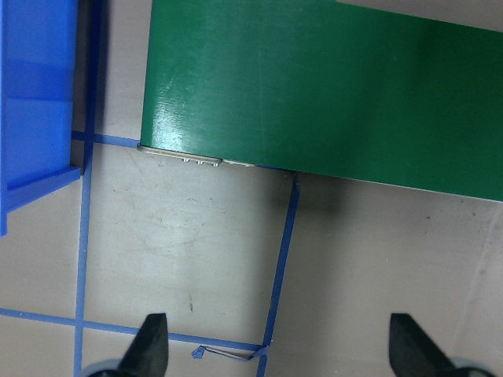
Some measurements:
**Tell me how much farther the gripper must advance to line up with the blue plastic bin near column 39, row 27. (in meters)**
0.171 m.

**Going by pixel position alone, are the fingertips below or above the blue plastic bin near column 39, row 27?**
In the photo, the fingertips are below the blue plastic bin near column 39, row 27.

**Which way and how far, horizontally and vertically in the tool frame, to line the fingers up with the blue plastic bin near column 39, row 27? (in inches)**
Move 7.8 in to the left and 7.1 in up.

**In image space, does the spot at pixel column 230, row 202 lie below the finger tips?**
No.

